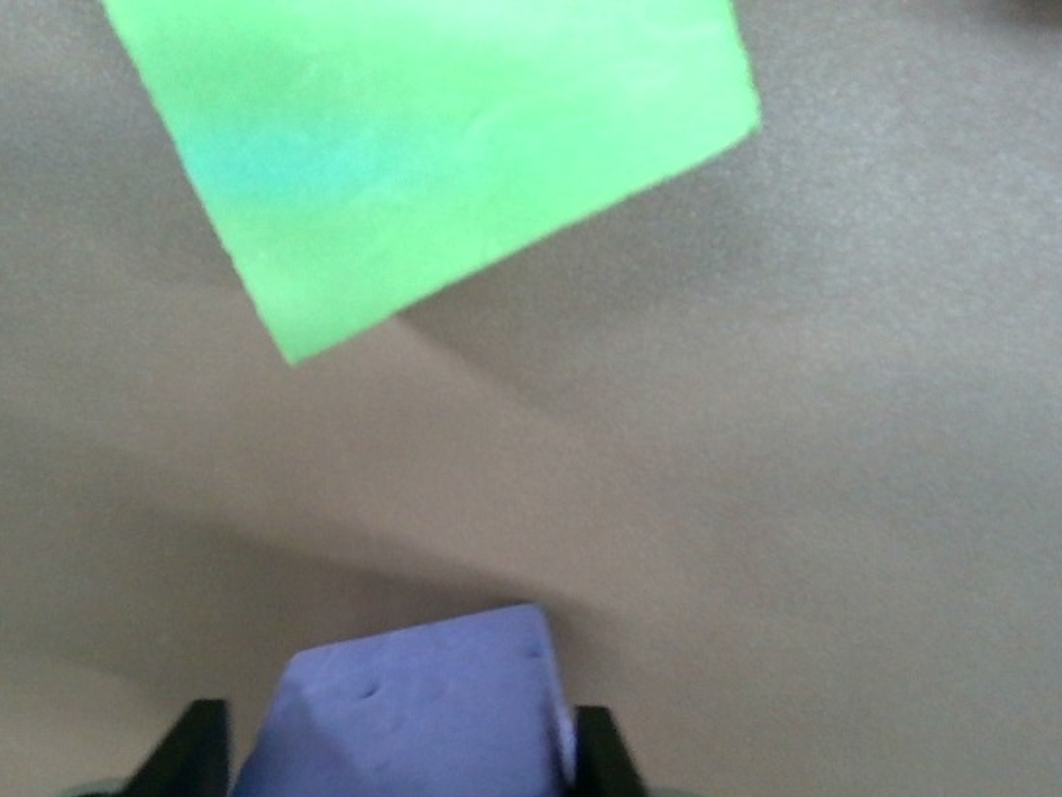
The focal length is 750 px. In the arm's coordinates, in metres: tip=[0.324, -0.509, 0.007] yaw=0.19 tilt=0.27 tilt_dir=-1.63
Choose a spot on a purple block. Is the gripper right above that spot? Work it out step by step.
Purple block: pixel (404, 778)
Where the gripper would land: (409, 709)
Error right in the picture ≈ 0.005 m
Error up in the picture ≈ 0.022 m (measured parallel to the ground, though from here the point appears below the landing spot)
Picture right, in the arm's axes = (cos(yaw), sin(yaw)) = (cos(0.19), sin(0.19)) = (0.982, 0.189)
Picture up, in the arm's axes = (-sin(yaw), cos(yaw)) = (-0.189, 0.982)
Move = error right * picture right + error up * picture up = 0.005 * (0.982, 0.189) + 0.022 * (-0.189, 0.982) = (0.001, 0.023) m
New position = tip + move = (0.324, -0.509) + (0.001, 0.023) = (0.325, -0.486) m
Length of the move = sqrt(0.001^2 + 0.023^2) = 0.023 m
Lined up (within 0.02 m)? 0.023 >= 0.02, so no
